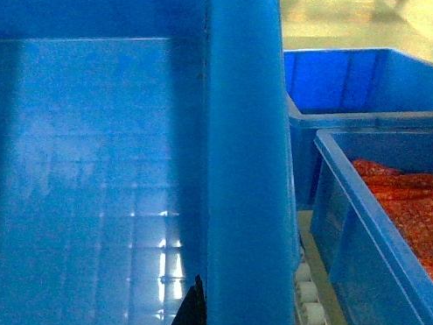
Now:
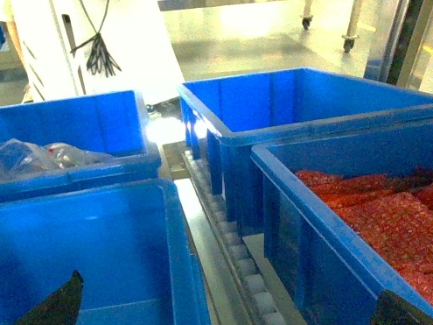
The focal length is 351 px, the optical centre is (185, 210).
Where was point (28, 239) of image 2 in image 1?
hidden
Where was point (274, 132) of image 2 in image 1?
[341, 119]
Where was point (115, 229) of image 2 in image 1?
hidden
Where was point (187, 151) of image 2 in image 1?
hidden
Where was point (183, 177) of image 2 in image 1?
hidden
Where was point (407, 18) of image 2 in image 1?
out of view
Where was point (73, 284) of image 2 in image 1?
on the gripper
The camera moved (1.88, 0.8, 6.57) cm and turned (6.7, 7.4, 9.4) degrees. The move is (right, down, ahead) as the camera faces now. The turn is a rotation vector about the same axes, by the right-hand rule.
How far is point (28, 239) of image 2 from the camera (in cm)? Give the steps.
Same point in image 1: hidden, so can't triangulate
Depth ≈ 36.9 cm
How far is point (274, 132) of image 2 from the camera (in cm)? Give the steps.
Same point in image 1: (341, 119)
Lens distortion: small
With the camera's turn undone = (341, 119) rotated by (-6.7, -7.4, -9.4) degrees = (274, 146)
Parallax in y = 146 − 132 = 14 px
Pixels from centre = 146 − 210 = -64 px
Depth = (focal length × move down − pixels from centre × move ahead) ÷ parallax = (351 × 0.8 − (-64) × 6.57) ÷ 14 = (280.8 − (-420.48)) ÷ 14 = 701.28 ÷ 14 = 50.1 cm
